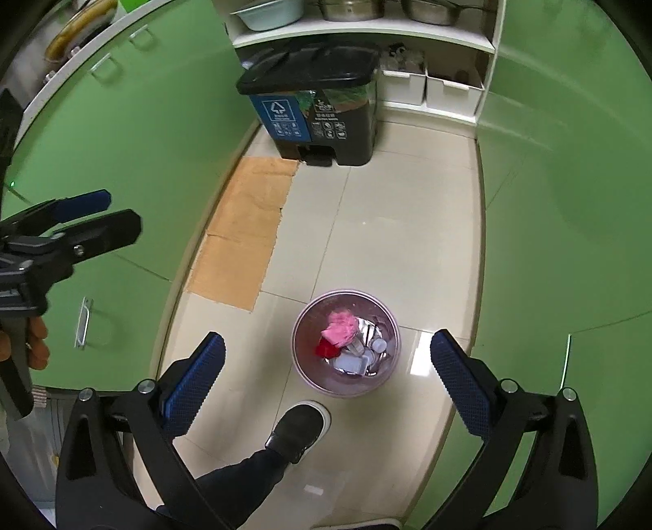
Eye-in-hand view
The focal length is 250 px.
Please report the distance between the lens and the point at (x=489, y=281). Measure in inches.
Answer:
Approximately 20.8 inches
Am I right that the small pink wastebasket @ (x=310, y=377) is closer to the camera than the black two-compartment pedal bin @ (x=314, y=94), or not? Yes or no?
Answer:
Yes
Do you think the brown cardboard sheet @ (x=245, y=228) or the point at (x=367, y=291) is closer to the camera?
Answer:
The point at (x=367, y=291)
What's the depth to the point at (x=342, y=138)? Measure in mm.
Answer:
Approximately 704 millimetres
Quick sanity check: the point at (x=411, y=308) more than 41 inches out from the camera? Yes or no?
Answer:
No
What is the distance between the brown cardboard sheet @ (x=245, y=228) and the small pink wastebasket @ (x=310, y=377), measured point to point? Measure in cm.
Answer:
Approximately 55.9 centimetres
